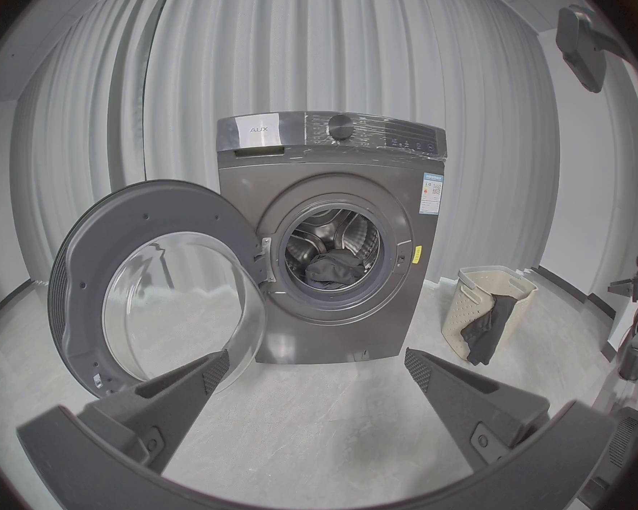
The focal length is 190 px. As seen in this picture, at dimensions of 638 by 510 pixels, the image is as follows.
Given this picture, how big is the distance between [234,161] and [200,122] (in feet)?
2.314

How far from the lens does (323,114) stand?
37.0cm

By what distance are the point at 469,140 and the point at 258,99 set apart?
1269 millimetres

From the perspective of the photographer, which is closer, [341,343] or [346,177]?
[346,177]

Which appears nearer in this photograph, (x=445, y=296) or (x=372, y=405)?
(x=372, y=405)

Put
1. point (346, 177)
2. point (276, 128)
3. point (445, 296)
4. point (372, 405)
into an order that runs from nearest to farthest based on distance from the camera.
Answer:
point (276, 128)
point (346, 177)
point (372, 405)
point (445, 296)

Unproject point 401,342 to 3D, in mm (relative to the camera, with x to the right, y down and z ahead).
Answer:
(325, 343, 665)

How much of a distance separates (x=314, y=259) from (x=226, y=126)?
51.0 centimetres

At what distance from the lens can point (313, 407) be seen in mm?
525

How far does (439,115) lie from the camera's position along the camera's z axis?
2.655ft

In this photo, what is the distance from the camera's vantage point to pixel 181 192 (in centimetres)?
24.5

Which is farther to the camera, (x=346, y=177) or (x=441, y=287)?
(x=441, y=287)

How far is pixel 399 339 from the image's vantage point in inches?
25.88

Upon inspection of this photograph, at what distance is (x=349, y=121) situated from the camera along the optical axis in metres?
0.365

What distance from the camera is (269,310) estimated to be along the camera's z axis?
21.99 inches

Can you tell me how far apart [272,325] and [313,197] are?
420mm

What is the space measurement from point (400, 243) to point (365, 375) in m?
0.522

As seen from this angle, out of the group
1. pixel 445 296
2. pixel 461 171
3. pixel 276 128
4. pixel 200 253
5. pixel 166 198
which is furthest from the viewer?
pixel 445 296

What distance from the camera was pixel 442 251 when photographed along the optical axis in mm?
1136

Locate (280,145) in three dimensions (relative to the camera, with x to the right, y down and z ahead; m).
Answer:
(-0.083, -0.244, 0.377)

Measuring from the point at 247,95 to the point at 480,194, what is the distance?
62.93 inches

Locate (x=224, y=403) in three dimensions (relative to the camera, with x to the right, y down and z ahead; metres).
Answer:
(-0.328, 0.521, 0.500)

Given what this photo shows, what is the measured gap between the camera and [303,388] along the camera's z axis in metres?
0.593
